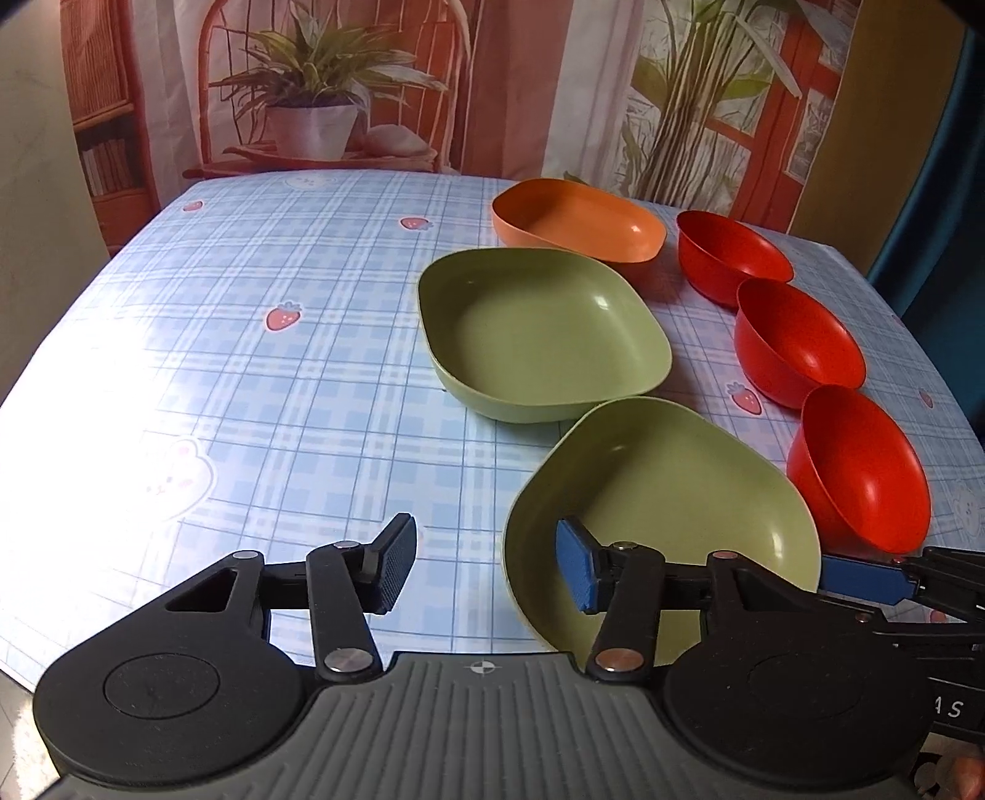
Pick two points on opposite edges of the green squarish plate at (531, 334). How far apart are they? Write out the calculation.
Physical size ≈ 13.9 cm
Edges: (426, 342), (658, 323)
Apparent size = √((658 − 426)² + (342 − 323)²) = 233 px
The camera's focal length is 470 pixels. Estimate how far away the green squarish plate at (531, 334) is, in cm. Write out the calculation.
Depth = focal length × physical size / apparent size = 470 × 13.9 / 233 = 28.0 cm
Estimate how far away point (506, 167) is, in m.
0.564
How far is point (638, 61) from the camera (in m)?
0.419
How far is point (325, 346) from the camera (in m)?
0.268
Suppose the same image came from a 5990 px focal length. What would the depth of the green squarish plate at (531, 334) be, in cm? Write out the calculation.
Depth = focal length × physical size / apparent size = 5990 × 13.9 / 233 = 357.3 cm
